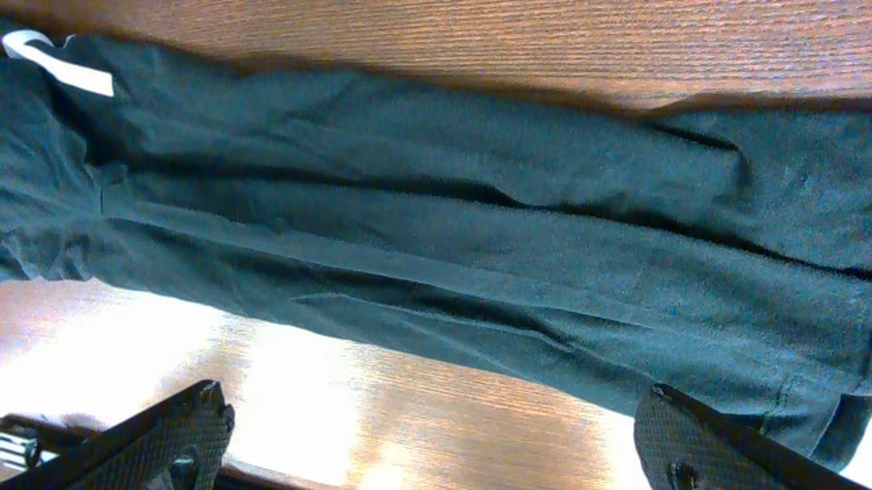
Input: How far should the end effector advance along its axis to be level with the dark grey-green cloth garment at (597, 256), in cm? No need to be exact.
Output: 12
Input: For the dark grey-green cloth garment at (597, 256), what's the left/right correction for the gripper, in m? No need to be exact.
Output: right by 0.08
